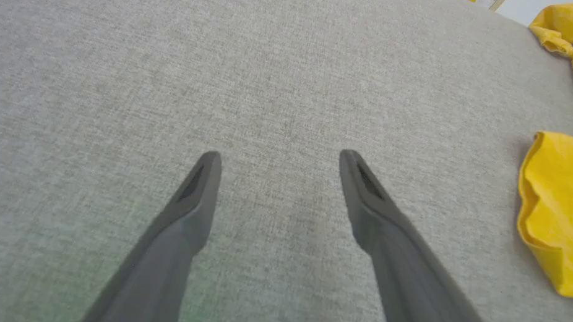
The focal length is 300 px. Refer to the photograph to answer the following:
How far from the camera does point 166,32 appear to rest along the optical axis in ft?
0.467

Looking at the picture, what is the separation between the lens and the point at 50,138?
0.103 m

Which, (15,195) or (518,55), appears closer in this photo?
(15,195)

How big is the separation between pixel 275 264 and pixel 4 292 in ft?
0.265

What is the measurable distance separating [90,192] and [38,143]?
28 mm

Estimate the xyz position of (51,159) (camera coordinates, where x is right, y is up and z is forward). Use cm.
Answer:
(-8.3, 0.0, 10.0)

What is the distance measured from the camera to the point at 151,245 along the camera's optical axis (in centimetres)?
6.9

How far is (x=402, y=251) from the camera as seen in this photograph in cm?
6.9

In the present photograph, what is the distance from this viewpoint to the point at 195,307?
93mm

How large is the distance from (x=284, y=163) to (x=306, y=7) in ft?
0.392

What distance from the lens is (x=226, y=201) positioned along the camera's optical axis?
0.364 ft

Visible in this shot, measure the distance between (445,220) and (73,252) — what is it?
0.141 metres

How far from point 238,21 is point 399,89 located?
97 mm

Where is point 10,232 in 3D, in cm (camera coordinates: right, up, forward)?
(-8.5, -2.3, 8.7)

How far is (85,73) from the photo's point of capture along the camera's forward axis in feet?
0.391

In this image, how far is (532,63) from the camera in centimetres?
25.1

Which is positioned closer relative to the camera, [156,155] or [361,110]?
[156,155]

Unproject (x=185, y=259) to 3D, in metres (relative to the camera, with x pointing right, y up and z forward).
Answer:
(-0.025, -0.025, 0.076)

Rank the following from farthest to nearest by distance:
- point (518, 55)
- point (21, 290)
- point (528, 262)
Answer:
point (518, 55)
point (528, 262)
point (21, 290)

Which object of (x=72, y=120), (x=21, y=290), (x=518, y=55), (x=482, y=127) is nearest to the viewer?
(x=21, y=290)

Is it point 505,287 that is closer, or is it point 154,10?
point 505,287

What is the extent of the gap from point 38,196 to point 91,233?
2.3 cm

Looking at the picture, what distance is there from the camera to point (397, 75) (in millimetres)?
176
